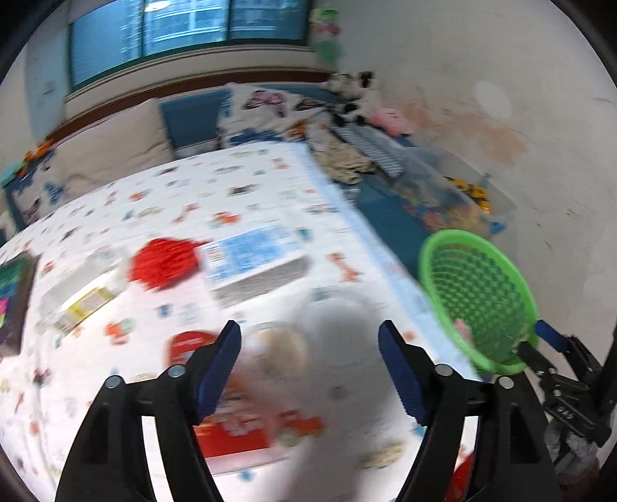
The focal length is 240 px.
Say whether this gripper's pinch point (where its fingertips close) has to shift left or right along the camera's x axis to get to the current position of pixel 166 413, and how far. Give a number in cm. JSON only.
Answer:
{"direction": "left", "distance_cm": 4.0}

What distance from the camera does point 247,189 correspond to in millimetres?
394

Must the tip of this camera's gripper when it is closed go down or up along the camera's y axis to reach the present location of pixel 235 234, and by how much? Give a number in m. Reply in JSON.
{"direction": "up", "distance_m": 0.075}

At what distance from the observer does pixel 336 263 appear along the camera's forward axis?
0.991ft

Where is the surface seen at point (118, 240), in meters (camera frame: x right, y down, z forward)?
(-0.301, -0.036, 0.291)

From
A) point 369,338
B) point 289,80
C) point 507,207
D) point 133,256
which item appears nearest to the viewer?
point 369,338

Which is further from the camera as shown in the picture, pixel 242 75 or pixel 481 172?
pixel 242 75

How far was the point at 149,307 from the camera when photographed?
232mm

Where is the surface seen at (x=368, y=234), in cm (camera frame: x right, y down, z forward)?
(9.1, -4.2, 34.4)

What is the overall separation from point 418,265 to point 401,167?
457mm

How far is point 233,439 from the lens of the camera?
0.356ft

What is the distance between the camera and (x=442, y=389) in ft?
0.20

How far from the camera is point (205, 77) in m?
0.99

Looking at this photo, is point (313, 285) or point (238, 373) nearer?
point (238, 373)

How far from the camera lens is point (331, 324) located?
9.75 inches

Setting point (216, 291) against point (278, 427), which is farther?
point (216, 291)

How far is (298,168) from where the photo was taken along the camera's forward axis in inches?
17.96

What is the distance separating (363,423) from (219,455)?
0.14m

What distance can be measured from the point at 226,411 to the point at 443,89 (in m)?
1.28

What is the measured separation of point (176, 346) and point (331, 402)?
0.14m

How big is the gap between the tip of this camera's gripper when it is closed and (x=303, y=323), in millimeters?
119

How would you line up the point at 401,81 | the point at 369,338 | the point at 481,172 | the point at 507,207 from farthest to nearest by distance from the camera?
1. the point at 401,81
2. the point at 481,172
3. the point at 507,207
4. the point at 369,338

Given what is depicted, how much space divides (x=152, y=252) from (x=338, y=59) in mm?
1798

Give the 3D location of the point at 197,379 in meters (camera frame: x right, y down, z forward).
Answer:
(-0.037, 0.039, 0.067)

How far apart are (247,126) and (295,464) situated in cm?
119.7

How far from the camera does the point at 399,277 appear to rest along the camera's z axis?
0.30 meters

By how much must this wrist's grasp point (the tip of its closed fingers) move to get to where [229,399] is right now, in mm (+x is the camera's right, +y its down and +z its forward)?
(-52, 57, 4)
